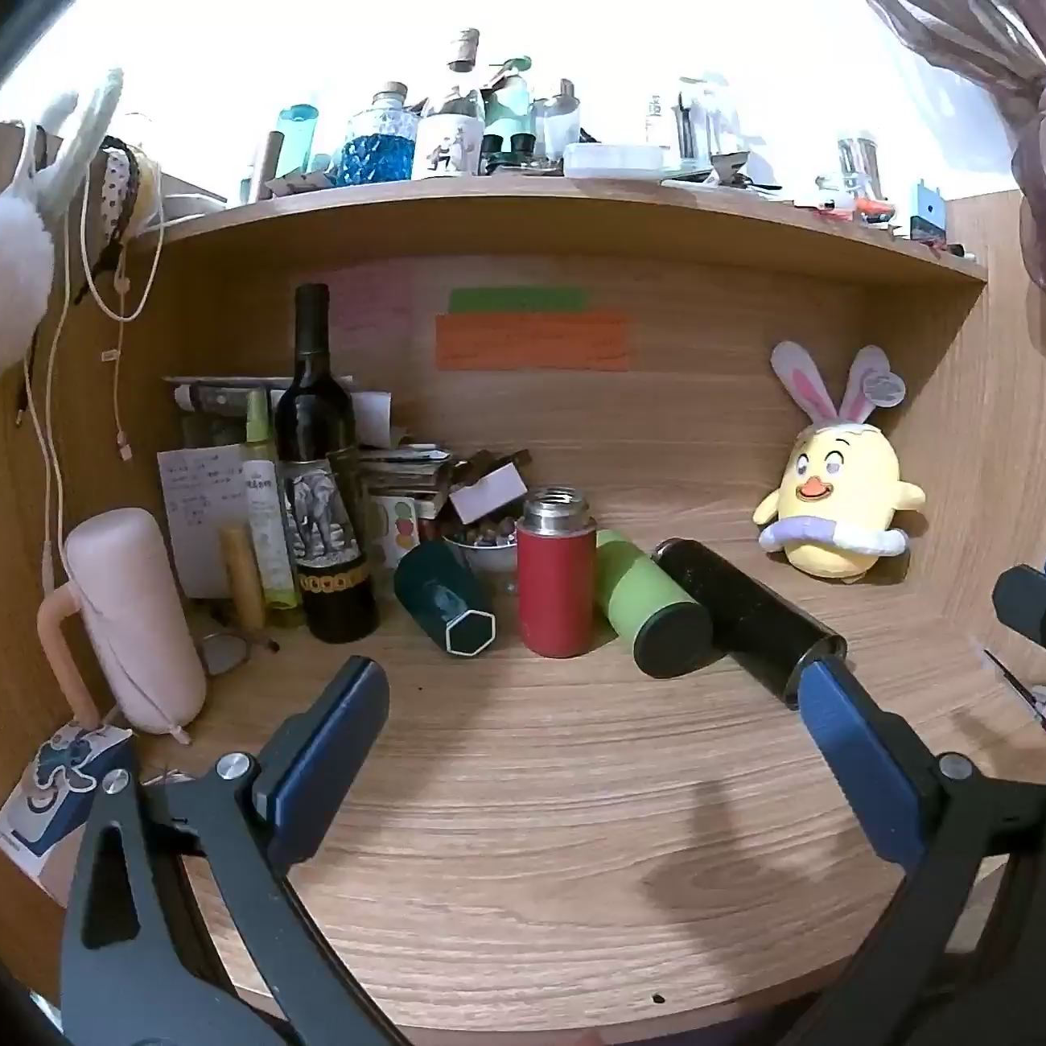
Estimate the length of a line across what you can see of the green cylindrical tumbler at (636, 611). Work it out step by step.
Physical size ≈ 6.0 cm
Edges: (617, 632), (669, 577)
Apparent size = √((669 − 617)² + (632 − 577)²) = 76 px
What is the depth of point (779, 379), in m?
0.572
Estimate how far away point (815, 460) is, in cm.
50.9
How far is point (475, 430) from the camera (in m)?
0.542
